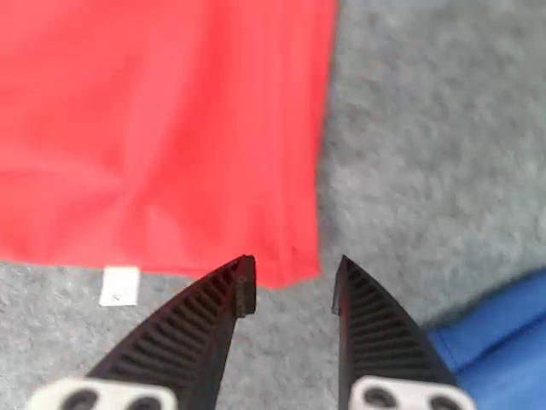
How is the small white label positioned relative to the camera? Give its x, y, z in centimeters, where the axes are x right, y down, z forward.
(-7.9, 3.9, 18.8)
